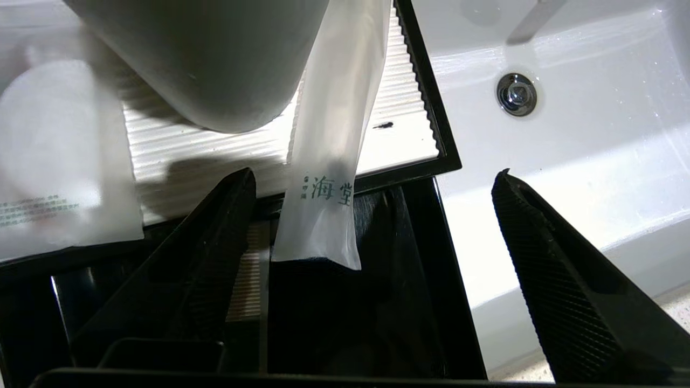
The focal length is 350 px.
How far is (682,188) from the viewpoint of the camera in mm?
445

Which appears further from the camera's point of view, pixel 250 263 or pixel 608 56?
pixel 608 56

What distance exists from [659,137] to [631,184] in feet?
0.265

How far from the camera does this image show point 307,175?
0.139m

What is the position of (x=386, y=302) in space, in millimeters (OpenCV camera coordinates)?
(25, 61, 207)

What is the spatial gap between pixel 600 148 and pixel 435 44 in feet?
0.858

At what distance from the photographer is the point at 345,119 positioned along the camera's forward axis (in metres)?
0.149

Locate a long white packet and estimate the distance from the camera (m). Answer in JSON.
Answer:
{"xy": [329, 161], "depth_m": 0.140}

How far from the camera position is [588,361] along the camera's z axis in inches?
2.85

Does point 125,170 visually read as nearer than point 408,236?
Yes

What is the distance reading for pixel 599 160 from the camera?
439 mm

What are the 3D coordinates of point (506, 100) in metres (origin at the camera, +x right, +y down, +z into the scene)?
(0.199, -0.121, 0.429)

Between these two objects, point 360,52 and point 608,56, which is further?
point 608,56

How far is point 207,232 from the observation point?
0.291 ft

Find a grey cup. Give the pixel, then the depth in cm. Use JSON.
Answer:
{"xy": [204, 60], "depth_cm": 8.3}

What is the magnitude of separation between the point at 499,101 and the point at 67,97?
1.392ft

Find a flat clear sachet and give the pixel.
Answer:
(60, 161)

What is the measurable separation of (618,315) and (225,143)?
0.458 feet

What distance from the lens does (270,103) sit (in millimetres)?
128

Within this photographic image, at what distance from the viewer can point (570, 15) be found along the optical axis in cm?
40.7
